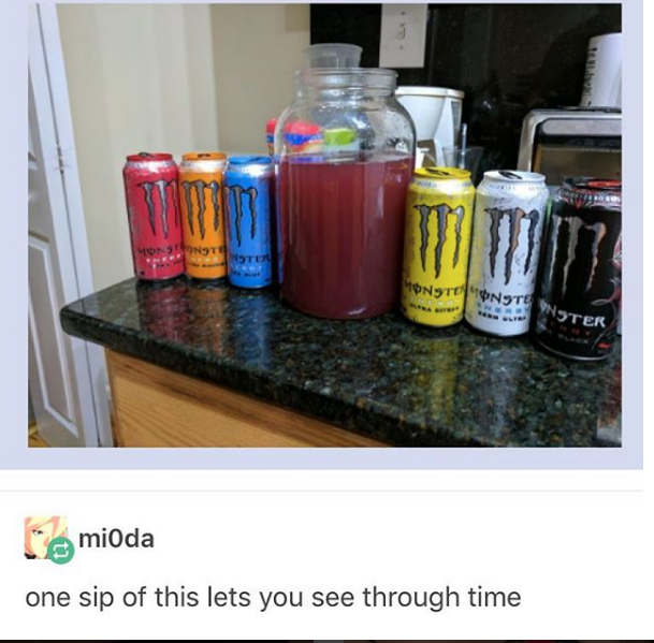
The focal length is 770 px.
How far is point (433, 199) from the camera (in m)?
0.746
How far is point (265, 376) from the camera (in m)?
0.735
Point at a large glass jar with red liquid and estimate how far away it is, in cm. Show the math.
Pixel: (344, 192)
Opposite edges: (337, 317), (348, 68)
Size in the image = √((348 - 337)² + (317 - 68)²) = 249 px
Physical size ≈ 26.4 cm
Distance = focal length × physical size / size in the image = 770 × 26.4 / 249 = 81.6 cm
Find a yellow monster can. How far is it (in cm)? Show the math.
Pixel: (437, 245)
Opposite edges: (431, 325), (442, 167)
Size in the image = √((442 - 431)² + (325 - 167)²) = 158 px
Physical size ≈ 15.7 cm
Distance = focal length × physical size / size in the image = 770 × 15.7 / 158 = 76.5 cm
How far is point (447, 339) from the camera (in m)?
0.790
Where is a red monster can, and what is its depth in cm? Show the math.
Pixel: (154, 216)
Opposite edges: (146, 152), (160, 279)
Size in the image = √((160 - 146)² + (279 - 152)²) = 128 px
Physical size ≈ 14.7 cm
Distance = focal length × physical size / size in the image = 770 × 14.7 / 128 = 88.4 cm
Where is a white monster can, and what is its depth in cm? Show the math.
Pixel: (506, 251)
Opposite edges: (495, 333), (514, 170)
Size in the image = √((514 - 495)² + (333 - 170)²) = 164 px
Physical size ≈ 15.9 cm
Distance = focal length × physical size / size in the image = 770 × 15.9 / 164 = 74.7 cm
